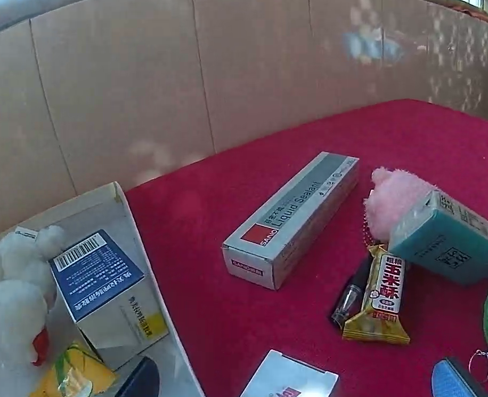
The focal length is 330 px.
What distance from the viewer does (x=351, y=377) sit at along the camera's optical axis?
153 mm

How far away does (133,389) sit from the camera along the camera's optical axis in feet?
0.280

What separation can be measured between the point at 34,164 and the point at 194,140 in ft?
0.705

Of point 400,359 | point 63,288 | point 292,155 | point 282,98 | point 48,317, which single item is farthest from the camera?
point 282,98

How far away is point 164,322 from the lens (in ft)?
0.636

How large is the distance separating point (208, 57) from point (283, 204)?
258 mm

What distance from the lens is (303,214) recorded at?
0.808 feet

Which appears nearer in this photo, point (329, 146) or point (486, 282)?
point (486, 282)

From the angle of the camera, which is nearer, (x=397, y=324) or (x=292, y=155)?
(x=397, y=324)

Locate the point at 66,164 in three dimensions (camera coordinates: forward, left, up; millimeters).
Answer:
(354, 214, 49)

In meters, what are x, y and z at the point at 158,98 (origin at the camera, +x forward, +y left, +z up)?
(0.394, 0.109, 0.128)

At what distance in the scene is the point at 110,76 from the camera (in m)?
0.350

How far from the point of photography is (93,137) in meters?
0.363

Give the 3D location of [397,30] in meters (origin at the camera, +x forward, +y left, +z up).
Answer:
(0.584, -0.302, 0.377)

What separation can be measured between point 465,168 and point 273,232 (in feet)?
0.920

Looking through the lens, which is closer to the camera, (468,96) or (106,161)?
(106,161)

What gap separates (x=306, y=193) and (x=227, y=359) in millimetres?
152

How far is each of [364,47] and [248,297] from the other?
0.536 meters

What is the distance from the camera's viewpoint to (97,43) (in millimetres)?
326

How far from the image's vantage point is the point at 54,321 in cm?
22.3

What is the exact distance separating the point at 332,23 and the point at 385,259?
45.8 cm

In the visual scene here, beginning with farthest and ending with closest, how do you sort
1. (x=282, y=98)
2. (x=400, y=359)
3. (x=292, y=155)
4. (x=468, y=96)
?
1. (x=468, y=96)
2. (x=282, y=98)
3. (x=292, y=155)
4. (x=400, y=359)

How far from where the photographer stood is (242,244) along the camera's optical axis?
0.225m
